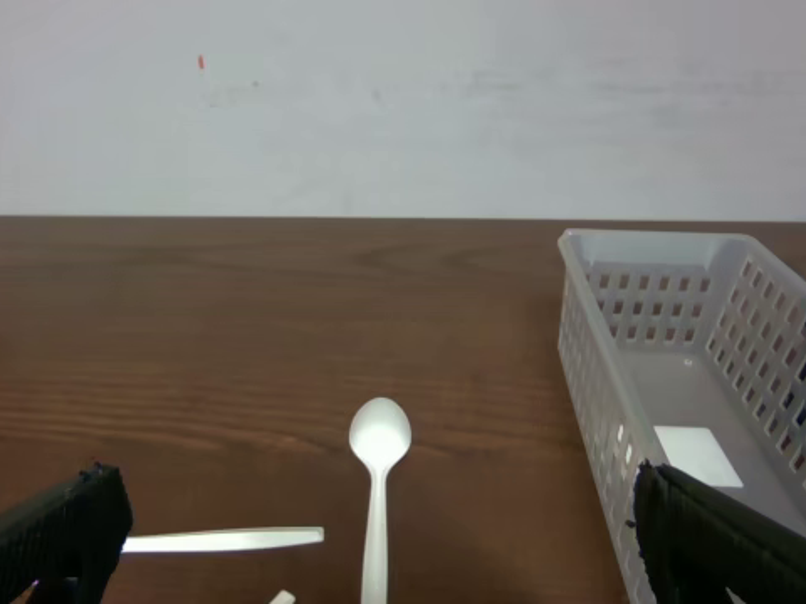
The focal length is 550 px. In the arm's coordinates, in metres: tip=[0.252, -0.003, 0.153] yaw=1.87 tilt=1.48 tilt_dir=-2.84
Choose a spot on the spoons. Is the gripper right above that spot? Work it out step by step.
Spoons: at (378, 470)
Where the gripper would land: below the picture
Offset right in the picture ≈ 0.002 m
Offset up in the picture ≈ 0.148 m
Picture right, in the arm's axes = (cos(yaw), sin(yaw)) = (cos(1.87), sin(1.87)) = (-0.295, 0.956)
Picture up, in the arm's axes = (-sin(yaw), cos(yaw)) = (-0.956, -0.295)
Move = offset right · picture right + offset up · picture up = 0.002 · (-0.295, 0.956) + 0.148 · (-0.956, -0.295) = (-0.142, -0.042) m
Goal = tip + move = (0.252, -0.003) + (-0.142, -0.042) = (0.110, -0.045) m
Length of the move = √((-0.142)² + (-0.042)²) = 0.148 m
Lined up (within 0.02 m)? 0.148 ≥ 0.02, so no
